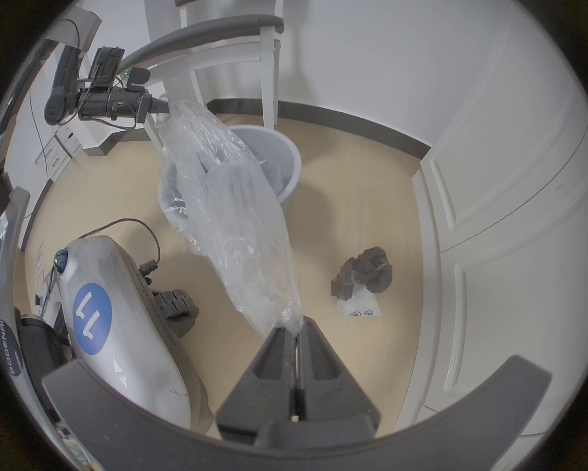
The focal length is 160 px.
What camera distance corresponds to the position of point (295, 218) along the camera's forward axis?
0.461 metres

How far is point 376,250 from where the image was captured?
10.94 inches

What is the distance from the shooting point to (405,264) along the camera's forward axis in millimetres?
423

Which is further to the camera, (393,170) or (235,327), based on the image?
(393,170)

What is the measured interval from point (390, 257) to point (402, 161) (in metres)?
0.523

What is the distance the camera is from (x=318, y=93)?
0.558m

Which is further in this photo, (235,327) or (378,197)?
(378,197)

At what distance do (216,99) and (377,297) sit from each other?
113.2 cm

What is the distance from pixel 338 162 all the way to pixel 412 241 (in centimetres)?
40.1

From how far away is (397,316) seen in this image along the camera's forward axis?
36.0cm

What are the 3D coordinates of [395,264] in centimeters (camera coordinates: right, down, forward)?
(30.2, 8.4, 42.2)

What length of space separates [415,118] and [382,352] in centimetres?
90.8

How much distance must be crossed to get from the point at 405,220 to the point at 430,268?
0.611 ft

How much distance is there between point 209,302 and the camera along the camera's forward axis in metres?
0.348

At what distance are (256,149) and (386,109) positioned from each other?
2.175ft

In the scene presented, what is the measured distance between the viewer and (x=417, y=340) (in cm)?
33.0

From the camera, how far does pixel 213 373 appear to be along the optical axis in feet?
0.916

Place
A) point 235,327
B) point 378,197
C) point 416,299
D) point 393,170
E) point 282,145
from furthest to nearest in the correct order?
point 393,170, point 378,197, point 416,299, point 235,327, point 282,145

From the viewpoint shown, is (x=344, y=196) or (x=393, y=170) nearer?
(x=344, y=196)

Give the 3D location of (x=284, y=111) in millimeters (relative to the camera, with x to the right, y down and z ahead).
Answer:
(-49, -615, 660)

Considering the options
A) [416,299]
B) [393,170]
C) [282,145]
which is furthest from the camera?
[393,170]

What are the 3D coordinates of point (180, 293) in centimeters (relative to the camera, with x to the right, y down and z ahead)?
(-23.7, 11.9, 27.5)

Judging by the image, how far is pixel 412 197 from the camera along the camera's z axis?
0.539m
